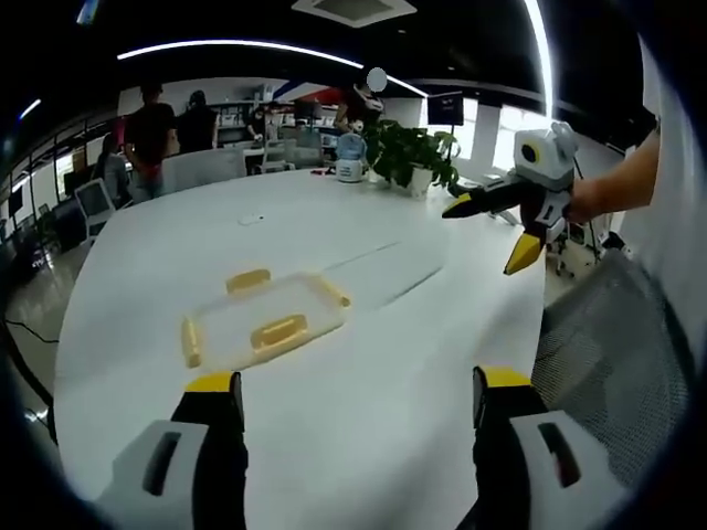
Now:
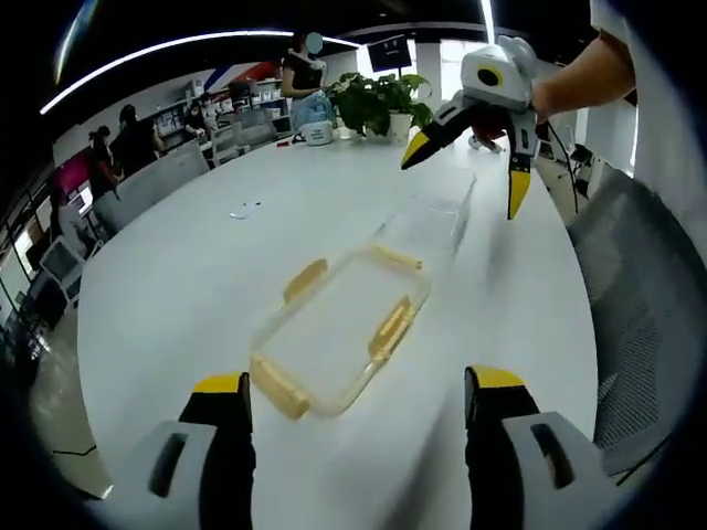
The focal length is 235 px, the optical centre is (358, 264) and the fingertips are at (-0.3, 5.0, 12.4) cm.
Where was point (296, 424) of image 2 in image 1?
[187, 370]
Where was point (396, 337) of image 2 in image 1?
[285, 345]
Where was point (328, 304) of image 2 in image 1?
[258, 305]
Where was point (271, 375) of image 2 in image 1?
[190, 332]
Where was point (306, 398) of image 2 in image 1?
[198, 353]
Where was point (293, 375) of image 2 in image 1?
[202, 339]
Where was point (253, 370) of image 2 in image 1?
[183, 326]
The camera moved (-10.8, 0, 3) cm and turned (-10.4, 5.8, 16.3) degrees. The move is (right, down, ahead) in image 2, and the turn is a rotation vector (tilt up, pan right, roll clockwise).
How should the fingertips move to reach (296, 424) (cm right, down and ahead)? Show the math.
Same point in image 1: (187, 370)
Lens distortion: too large to triangulate
Estimated depth ≈ 14.4 cm
Right of the camera ≈ -4.7 cm
Down from the camera ≈ 12.2 cm
From the fingertips = (right, down, depth) - fingertips = (-4.7, 12.2, 14.4) - (-0.3, 5.0, 12.4) = (-4.4, 7.2, 2.0) cm
If I closed now, would that point be between the fingertips? no
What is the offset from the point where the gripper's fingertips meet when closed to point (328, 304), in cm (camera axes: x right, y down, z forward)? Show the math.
Same point in image 1: (258, 305)
Lens distortion: too large to triangulate
Estimated depth ≈ 23.4 cm
Right of the camera = (x - centre x) · depth / focal length = (328 - 358) · 23.4 / 235 = -3.0 cm
Down from the camera = (y - centre y) · depth / focal length = (304 - 264) · 23.4 / 235 = 4.0 cm
From the fingertips = (right, down, depth) - fingertips = (-3.0, 4.0, 23.4) - (-0.3, 5.0, 12.4) = (-2.7, -1.0, 11.0) cm
If I closed now, would that point be between the fingertips? no
